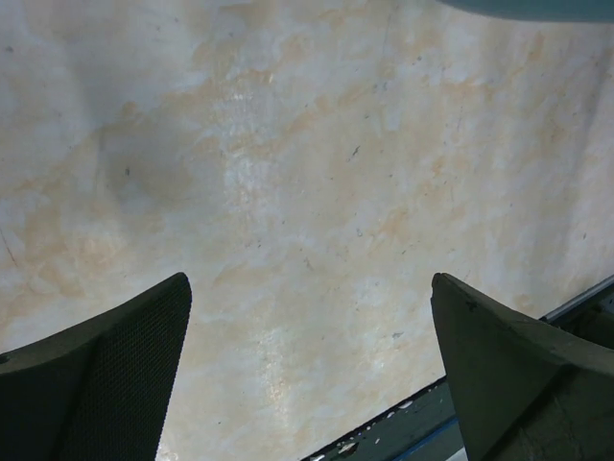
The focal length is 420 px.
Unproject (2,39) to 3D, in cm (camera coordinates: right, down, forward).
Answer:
(-10.4, -6.5, 14.1)

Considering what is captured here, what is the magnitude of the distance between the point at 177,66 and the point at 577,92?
0.320m

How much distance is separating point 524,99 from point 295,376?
25.7 cm

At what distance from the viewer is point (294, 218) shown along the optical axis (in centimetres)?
23.1

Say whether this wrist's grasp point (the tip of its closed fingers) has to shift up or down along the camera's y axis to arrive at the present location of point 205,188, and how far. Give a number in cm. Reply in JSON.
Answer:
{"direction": "up", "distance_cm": 3.9}

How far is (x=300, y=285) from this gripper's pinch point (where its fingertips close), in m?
0.104

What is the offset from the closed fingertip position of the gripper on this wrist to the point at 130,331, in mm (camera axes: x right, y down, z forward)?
(-44, 5, -49)

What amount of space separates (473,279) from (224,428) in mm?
229

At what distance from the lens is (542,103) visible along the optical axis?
313 mm

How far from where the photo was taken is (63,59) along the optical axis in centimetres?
15.2

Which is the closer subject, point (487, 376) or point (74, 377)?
point (74, 377)

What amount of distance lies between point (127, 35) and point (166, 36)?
1.5 centimetres

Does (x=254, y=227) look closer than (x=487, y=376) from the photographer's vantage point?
No

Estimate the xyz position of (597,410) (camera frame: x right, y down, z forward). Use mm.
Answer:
(44, 27, 62)

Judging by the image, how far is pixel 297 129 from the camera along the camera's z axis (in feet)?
0.699

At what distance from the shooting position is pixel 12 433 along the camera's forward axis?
0.203 ft

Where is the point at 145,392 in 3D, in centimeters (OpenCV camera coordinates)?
(-4.3, 4.3, 10.9)

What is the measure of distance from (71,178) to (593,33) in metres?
0.374

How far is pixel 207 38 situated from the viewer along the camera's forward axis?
175 mm

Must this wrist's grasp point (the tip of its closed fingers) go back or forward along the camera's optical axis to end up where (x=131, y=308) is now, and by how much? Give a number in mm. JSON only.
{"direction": "back", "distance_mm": 40}

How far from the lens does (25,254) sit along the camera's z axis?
16.8 cm

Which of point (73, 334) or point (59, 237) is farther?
point (59, 237)

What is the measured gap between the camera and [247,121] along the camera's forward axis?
197 millimetres

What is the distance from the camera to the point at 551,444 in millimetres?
74

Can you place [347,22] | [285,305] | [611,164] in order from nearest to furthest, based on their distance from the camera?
[347,22] < [285,305] < [611,164]

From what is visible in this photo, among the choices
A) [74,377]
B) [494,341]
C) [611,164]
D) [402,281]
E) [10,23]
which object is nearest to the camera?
[74,377]

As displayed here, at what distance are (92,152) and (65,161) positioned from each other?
1.1 cm
